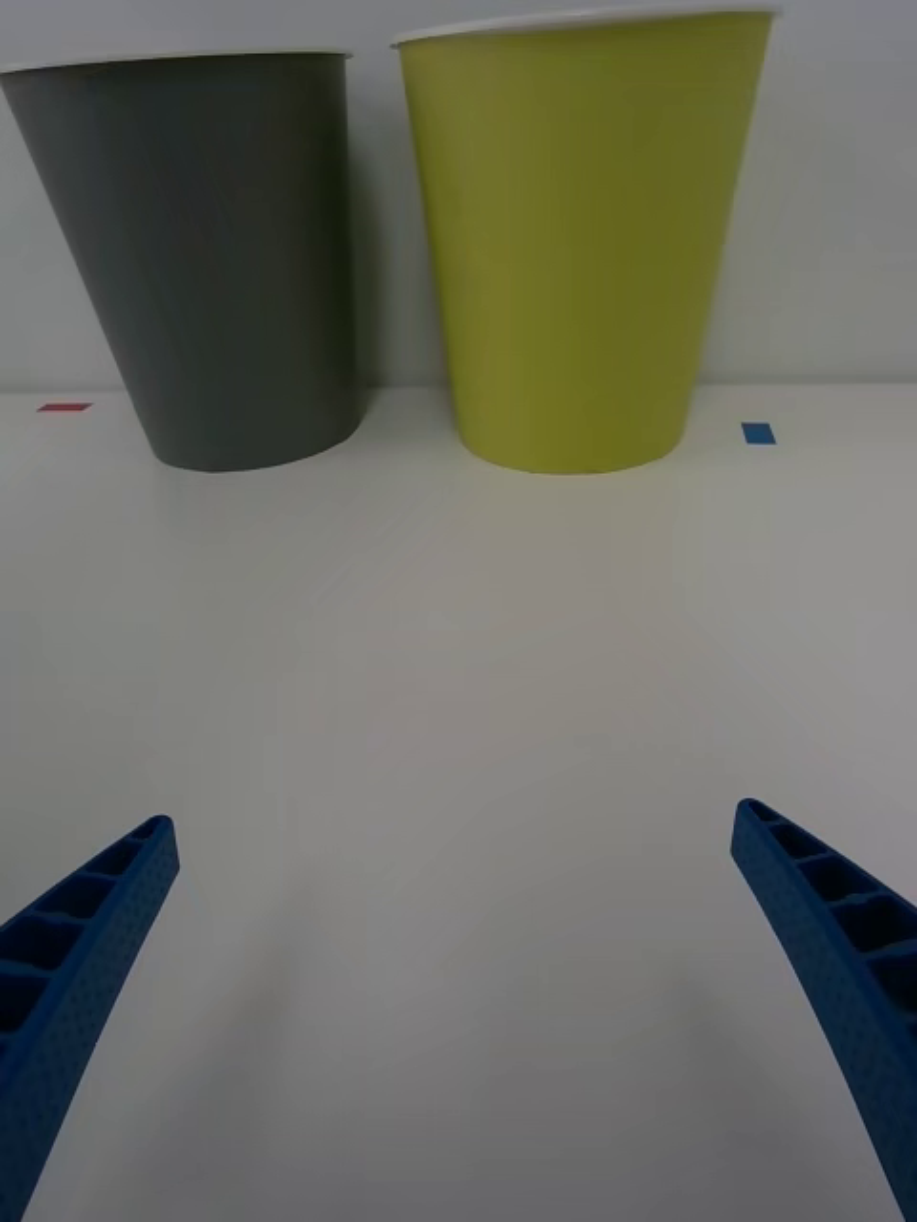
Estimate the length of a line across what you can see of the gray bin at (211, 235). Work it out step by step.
Actual span ≈ 23.1 cm
Opposite edges: (173, 59), (189, 467)
Apparent span = √((189 − 173)² + (467 − 59)²) = 408 px
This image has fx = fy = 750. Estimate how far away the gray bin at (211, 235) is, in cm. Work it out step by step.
Depth = focal length × actual span ÷ apparent span = 750 × 23.1 ÷ 408 = 42.5 cm
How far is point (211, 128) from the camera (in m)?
0.386
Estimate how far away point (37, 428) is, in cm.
61.0
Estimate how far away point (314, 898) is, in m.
0.233
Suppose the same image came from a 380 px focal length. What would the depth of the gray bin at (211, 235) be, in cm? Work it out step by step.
Depth = focal length × actual span ÷ apparent span = 380 × 23.1 ÷ 408 = 21.5 cm
